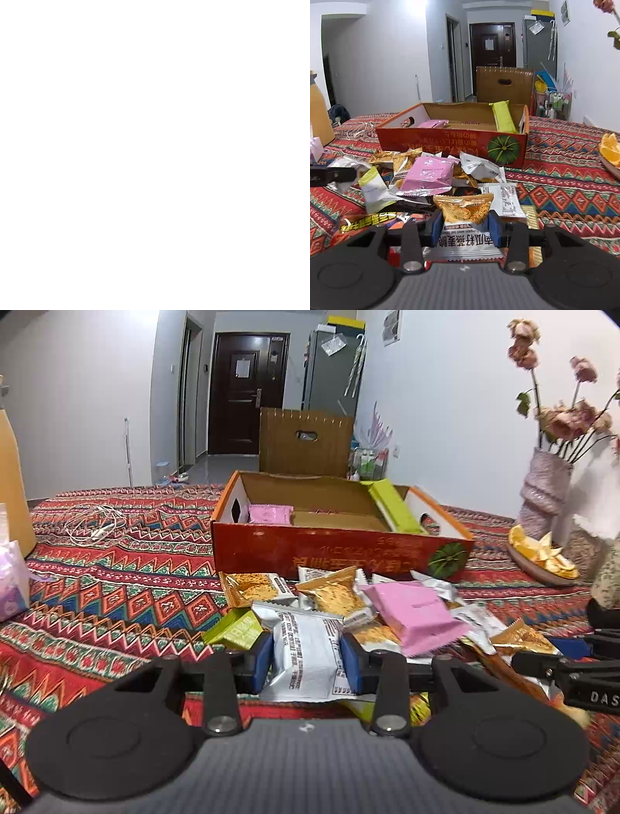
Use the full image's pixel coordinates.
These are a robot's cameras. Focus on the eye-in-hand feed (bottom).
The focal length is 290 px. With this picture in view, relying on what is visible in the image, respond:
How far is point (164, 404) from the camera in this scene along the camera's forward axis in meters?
2.38

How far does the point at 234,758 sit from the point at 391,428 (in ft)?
7.18

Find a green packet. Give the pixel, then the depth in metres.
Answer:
[395,508], 0.464 metres

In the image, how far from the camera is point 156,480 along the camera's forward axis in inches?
98.94

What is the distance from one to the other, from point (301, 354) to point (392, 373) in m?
2.75

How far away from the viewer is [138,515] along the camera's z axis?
17.94 inches

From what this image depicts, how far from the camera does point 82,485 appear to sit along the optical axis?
2267 mm

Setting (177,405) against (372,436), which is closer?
(372,436)

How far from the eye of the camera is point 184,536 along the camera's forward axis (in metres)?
0.40

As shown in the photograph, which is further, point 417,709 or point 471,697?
point 417,709

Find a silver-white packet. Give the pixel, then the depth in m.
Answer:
[306, 655], 0.130 m

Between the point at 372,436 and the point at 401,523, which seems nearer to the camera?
the point at 401,523

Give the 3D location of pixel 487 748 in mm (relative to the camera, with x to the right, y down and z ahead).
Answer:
(38, 38, 43)

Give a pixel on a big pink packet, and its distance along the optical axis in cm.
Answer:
(415, 612), 23.3 cm

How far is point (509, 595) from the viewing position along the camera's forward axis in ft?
1.18

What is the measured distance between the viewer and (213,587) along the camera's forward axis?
311 millimetres

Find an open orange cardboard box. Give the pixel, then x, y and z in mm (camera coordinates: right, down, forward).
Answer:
[341,553], at (37, -17, 324)

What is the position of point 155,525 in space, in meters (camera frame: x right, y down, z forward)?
(-0.251, -0.070, 0.425)

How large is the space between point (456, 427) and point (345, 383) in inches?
74.68

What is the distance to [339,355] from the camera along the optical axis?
2.35 m

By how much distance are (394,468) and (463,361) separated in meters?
0.93
